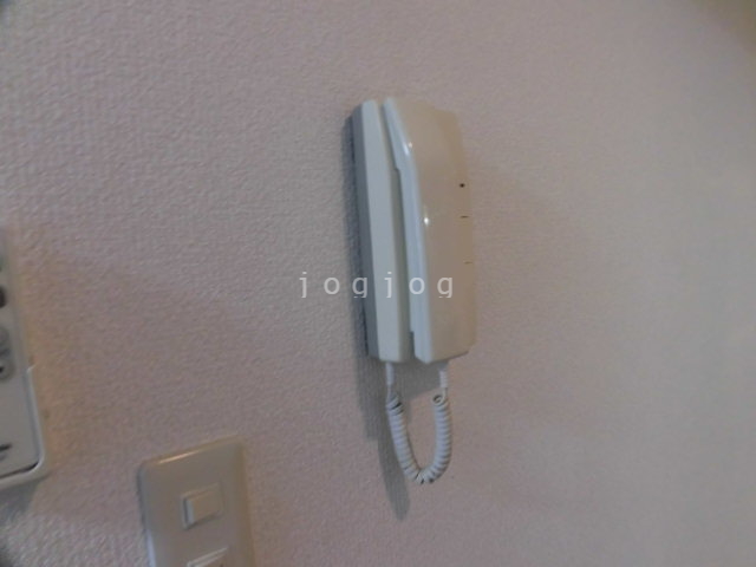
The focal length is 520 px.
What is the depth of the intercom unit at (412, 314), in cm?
43.6
